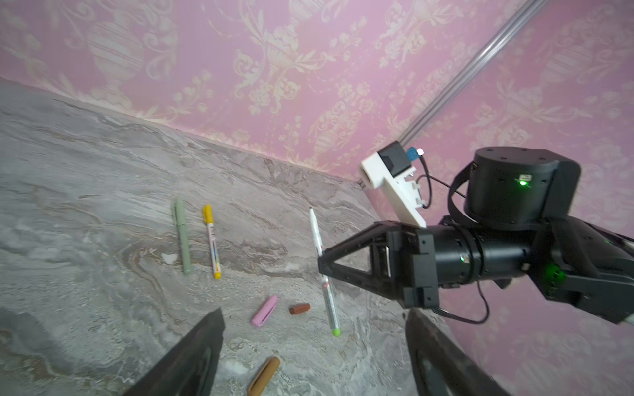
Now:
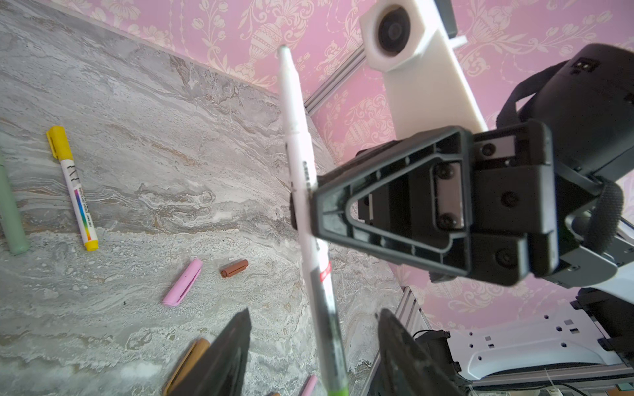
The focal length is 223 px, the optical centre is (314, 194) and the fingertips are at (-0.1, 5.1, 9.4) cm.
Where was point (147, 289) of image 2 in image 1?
[243, 310]
